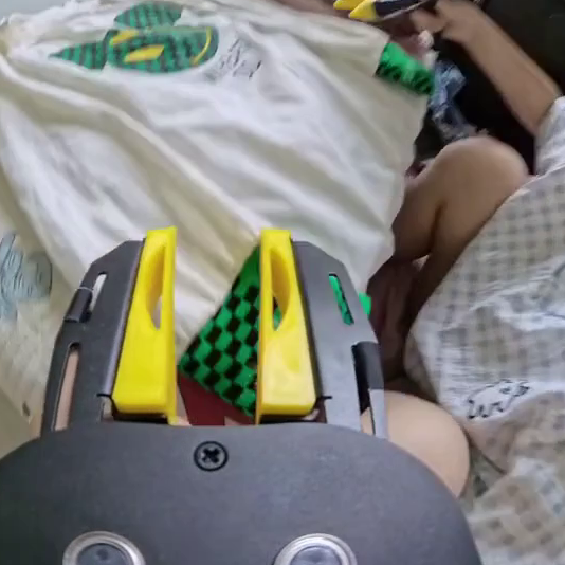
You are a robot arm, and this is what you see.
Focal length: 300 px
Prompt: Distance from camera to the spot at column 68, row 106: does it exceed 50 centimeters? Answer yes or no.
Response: no

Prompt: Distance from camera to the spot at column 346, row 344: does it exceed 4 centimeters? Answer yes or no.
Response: yes

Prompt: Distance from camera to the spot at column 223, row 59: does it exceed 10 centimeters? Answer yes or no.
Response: yes

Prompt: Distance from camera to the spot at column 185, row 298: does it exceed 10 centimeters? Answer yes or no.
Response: yes

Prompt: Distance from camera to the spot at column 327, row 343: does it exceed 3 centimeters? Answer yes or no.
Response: yes

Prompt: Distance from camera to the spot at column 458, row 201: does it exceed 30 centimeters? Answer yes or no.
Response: yes

